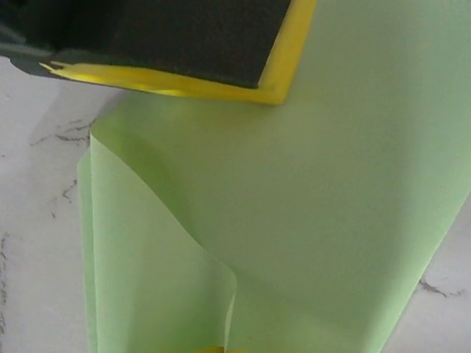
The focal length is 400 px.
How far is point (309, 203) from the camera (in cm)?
10.4
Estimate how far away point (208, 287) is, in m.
0.101
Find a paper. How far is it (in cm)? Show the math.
Position in the image: (310, 208)
Edge pixels: (127, 98), (425, 266)
Size in the image = sqrt((425 - 127)^2 + (266 - 98)^2) = 342 px
True size ≈ 9.7 cm
Distance = focal length * true size / size in the image = 400 * 9.7 / 342 = 11.3 cm
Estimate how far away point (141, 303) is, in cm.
10.2
